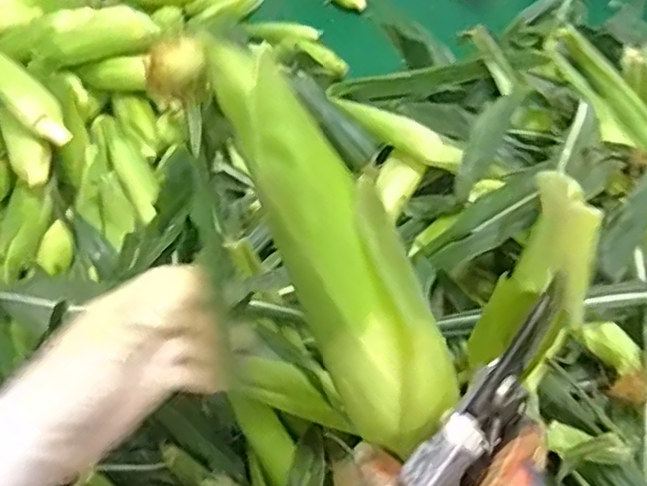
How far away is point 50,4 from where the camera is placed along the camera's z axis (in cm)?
108.4

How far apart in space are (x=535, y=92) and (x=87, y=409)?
46.5 centimetres

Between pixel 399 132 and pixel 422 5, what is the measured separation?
1.191 m

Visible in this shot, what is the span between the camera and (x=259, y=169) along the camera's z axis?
337 millimetres

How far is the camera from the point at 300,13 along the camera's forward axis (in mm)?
1650

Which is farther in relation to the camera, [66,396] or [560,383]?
[560,383]

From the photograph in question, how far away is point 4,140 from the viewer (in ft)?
3.112

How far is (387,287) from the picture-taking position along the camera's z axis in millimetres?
320

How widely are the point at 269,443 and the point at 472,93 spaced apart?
436 millimetres

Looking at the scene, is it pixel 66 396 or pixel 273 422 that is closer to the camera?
pixel 66 396

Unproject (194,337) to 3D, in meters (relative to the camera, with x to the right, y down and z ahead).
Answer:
(-0.077, 0.056, 0.388)

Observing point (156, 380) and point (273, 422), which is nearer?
point (156, 380)

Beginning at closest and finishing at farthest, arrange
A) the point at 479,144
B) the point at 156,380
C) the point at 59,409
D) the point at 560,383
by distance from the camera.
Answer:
the point at 59,409
the point at 156,380
the point at 560,383
the point at 479,144

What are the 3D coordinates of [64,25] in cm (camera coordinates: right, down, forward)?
(-41.2, -34.5, 102.3)

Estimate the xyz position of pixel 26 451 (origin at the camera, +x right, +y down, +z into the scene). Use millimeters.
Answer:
(-140, 98, 303)

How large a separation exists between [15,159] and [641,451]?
2.810 feet

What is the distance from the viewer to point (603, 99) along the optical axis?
2.177 ft

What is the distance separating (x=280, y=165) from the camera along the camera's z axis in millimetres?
333

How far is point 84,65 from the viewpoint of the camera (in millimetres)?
1027

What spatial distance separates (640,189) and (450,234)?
0.536 feet

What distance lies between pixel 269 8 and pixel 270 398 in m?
1.369

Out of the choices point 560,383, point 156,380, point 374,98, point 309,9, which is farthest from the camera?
point 309,9

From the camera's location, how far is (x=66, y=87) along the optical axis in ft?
3.232
